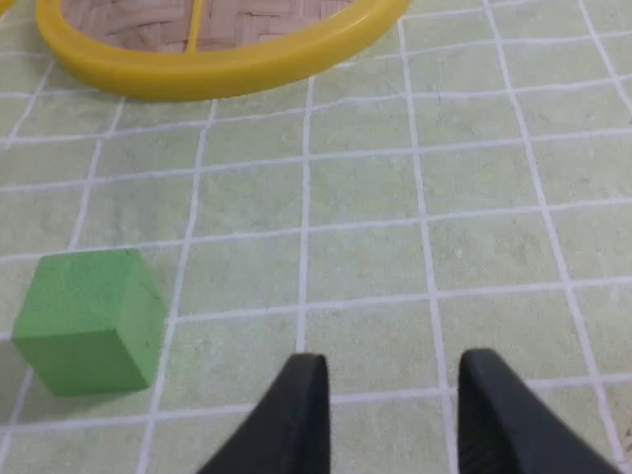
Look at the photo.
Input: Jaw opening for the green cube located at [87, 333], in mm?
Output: around 52 mm
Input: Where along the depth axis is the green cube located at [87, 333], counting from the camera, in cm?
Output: around 23.6 cm
